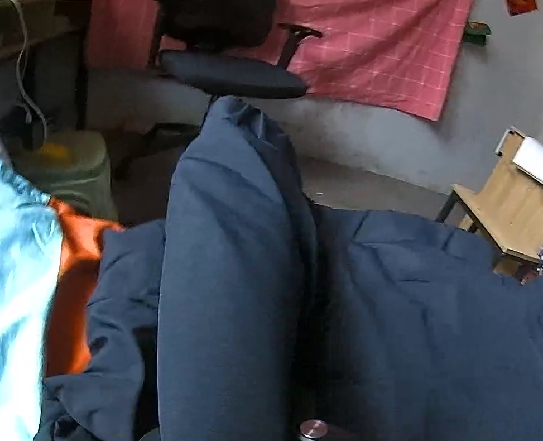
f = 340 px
Operator: The spot at pixel column 25, row 251 vs the spot at pixel column 215, row 41: is the first one nearer the camera?
Robot: yes
Operator: Out of the spot at pixel column 42, row 372 and the spot at pixel column 181, row 44, which one is the farther away?
Robot: spot at pixel column 181, row 44
Operator: How far off is the spot at pixel column 116, row 69 from whoever took this picture? (in cm)
Robot: 138
